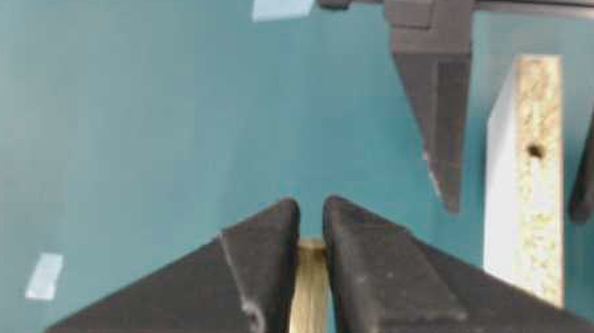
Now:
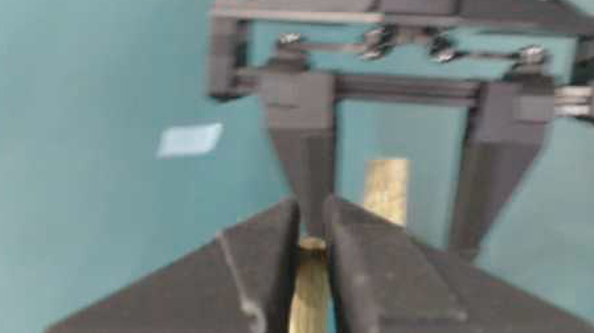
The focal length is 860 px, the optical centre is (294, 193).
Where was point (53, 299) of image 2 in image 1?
[159, 204]
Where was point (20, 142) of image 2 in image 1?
[92, 7]
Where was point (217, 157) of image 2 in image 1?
[319, 21]
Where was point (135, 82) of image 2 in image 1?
out of view
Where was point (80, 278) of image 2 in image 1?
[183, 178]
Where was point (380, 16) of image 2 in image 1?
out of view
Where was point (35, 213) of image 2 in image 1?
[123, 100]
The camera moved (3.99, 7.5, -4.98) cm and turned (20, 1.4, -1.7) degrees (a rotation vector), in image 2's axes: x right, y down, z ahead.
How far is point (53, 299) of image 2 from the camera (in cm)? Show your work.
Match in image 1: (159, 204)
Lens distortion: small
Without the rotation = (159, 204) rotated by (-20, -1.4, 1.7) degrees = (122, 514)
Shift in y = 514 - 299 = 215 px
Pixels from centre = 514 - 193 = 321 px
Depth = (focal length * move down - pixels from centre * move ahead) / shift = (860 * 7.5 - 321 * (-4.98)) / 215 = (6450 - (-1598.58)) / 215 = 8048.58 / 215 = 37.4 cm
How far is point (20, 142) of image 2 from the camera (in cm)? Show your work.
Match in image 1: (92, 7)
Lens distortion: small
Without the rotation = (92, 7) rotated by (-20, -1.4, 1.7) degrees = (74, 304)
Shift in y = 304 - 142 = 162 px
Pixels from centre = 304 - 193 = 111 px
Depth = (focal length * move down - pixels from centre * move ahead) / shift = (860 * 7.5 - 111 * (-4.98)) / 162 = (6450 - (-552.78)) / 162 = 7002.78 / 162 = 43.2 cm
